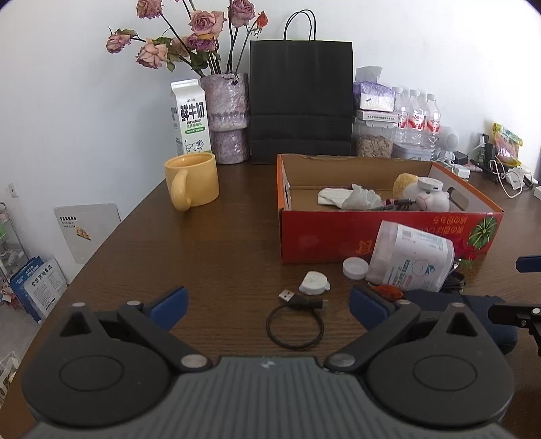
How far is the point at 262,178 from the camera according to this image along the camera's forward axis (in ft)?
1.780

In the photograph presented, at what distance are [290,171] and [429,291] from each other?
322 millimetres

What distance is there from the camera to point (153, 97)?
64.6cm

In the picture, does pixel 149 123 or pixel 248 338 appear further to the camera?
pixel 149 123

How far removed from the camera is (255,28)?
15.35 inches

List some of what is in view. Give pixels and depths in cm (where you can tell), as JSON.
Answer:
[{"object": "yellow mug", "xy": [192, 184], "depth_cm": 40.7}, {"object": "brown tabletop", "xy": [237, 242], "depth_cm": 33.3}, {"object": "looped black USB cable", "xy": [295, 321]}, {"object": "black paper bag", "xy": [301, 101], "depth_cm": 55.7}, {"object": "small white cap", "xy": [314, 283], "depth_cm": 24.8}, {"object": "milk carton", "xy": [190, 118], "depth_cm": 53.1}]

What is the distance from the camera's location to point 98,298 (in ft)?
0.785

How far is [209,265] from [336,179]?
0.965ft

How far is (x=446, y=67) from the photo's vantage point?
21.08 inches

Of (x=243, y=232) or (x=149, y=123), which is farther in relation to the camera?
(x=149, y=123)

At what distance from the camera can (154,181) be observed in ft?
2.579

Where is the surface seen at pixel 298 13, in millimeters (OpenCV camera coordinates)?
(79, -569, 494)

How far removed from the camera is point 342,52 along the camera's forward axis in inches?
18.83

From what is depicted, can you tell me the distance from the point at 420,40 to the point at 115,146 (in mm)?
1060

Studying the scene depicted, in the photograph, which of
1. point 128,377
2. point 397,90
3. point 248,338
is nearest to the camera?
point 128,377

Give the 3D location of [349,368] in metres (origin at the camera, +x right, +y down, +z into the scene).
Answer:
(0.021, 0.037, 0.055)

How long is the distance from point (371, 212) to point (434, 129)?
0.602 meters

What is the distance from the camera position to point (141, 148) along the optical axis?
2.388ft
